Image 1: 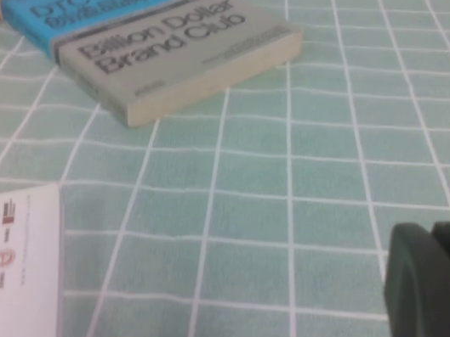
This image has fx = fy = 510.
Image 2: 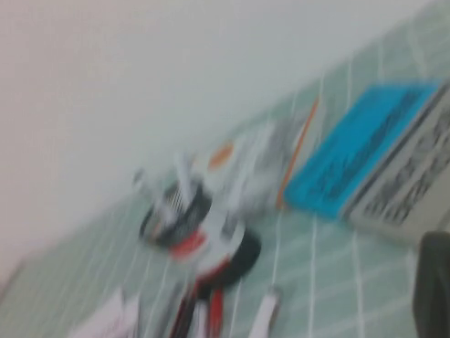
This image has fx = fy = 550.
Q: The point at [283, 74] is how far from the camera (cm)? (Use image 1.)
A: 40.7 cm
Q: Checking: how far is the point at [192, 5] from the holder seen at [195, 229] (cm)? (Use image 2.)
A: 35.1 cm
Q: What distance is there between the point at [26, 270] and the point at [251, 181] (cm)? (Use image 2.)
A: 74.5 cm
